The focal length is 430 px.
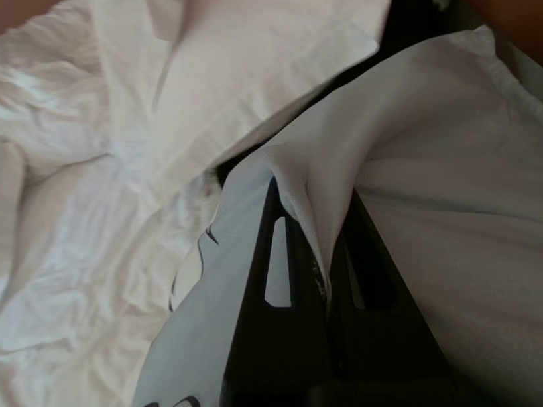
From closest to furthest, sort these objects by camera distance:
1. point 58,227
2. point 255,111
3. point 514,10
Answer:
point 514,10 < point 255,111 < point 58,227

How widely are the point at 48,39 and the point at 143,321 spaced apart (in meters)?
0.968

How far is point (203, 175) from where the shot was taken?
79.5 centimetres

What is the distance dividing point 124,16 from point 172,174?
23.7 centimetres

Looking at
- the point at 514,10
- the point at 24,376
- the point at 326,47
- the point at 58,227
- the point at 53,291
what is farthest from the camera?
the point at 58,227

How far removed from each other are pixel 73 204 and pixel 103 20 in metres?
0.438

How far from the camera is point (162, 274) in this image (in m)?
0.689

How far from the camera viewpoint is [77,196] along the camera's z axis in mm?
928

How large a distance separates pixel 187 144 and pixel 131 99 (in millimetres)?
161

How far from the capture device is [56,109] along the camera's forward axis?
0.925 m

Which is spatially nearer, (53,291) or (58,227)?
(53,291)

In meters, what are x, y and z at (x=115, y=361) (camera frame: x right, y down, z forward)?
(-0.227, 0.229, 0.624)

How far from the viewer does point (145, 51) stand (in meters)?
0.651

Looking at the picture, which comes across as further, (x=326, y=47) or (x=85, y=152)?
(x=85, y=152)

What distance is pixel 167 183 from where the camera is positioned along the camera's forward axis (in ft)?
2.173

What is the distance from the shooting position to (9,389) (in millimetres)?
673

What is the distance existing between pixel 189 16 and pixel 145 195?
0.917ft

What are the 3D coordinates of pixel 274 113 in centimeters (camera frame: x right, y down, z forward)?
(0.4, -12.4, 58.6)

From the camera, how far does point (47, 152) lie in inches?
38.07

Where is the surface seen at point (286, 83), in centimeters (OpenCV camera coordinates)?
(1.9, -15.9, 55.8)

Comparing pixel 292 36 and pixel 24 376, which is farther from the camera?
pixel 24 376

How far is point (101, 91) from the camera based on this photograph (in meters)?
0.913

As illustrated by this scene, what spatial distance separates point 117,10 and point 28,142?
50.3 centimetres
